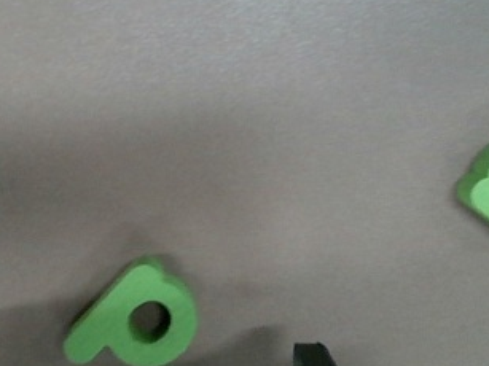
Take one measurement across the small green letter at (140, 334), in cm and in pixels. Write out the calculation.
Physical span ≈ 2.5 cm
Opposite edges: (100, 296), (169, 362)
Span in pixels = √((169 - 100)² + (362 - 296)²) = 95 px
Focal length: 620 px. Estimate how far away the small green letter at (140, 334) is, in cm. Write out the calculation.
Depth = focal length × physical span / span in pixels = 620 × 2.5 / 95 = 16.3 cm
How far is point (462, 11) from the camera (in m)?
0.153
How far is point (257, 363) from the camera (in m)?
0.162
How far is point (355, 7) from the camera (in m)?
0.152
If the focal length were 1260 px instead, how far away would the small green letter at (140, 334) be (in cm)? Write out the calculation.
Depth = focal length × physical span / span in pixels = 1260 × 2.5 / 95 = 33.2 cm
